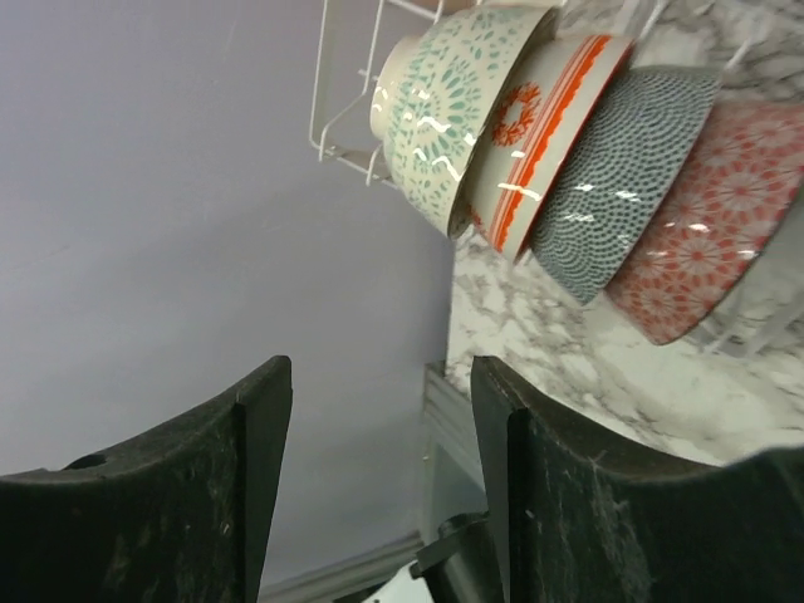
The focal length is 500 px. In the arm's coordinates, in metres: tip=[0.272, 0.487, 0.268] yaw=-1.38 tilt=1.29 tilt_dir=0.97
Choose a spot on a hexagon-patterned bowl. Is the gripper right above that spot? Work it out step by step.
Hexagon-patterned bowl: pixel (635, 143)
Where the gripper would land: (673, 331)
Offset right in the image ≈ 0.000 m
Offset up in the image ≈ 0.071 m
Image right, in the arm's axes = (cos(yaw), sin(yaw)) = (cos(-1.38), sin(-1.38)) = (0.190, -0.982)
Image up, in the arm's axes = (-sin(yaw), cos(yaw)) = (0.982, 0.190)
Move = offset right × image right + offset up × image up = 0.000 × (0.190, -0.982) + 0.071 × (0.982, 0.190) = (0.070, 0.013) m
New position = tip + move = (0.272, 0.487) + (0.070, 0.013) = (0.342, 0.500) m
Distance to move = √(0.070² + 0.013²) = 0.071 m
Lined up (within 0.02 m)? 0.071 ≥ 0.02, so no
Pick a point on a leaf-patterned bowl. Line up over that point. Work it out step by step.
Leaf-patterned bowl: pixel (450, 76)
Where the gripper would land: (673, 331)
Offset right in the image ≈ -0.046 m
Offset up in the image ≈ 0.101 m
Image right, in the arm's axes = (cos(yaw), sin(yaw)) = (cos(-1.38), sin(-1.38)) = (0.190, -0.982)
Image up, in the arm's axes = (-sin(yaw), cos(yaw)) = (0.982, 0.190)
Move = offset right × image right + offset up × image up = -0.046 × (0.190, -0.982) + 0.101 × (0.982, 0.190) = (0.090, 0.064) m
New position = tip + move = (0.272, 0.487) + (0.090, 0.064) = (0.362, 0.551) m
Distance to move = √(0.090² + 0.064²) = 0.110 m
Lined up before the move (within 0.02 m)? 0.110 ≥ 0.02, so no
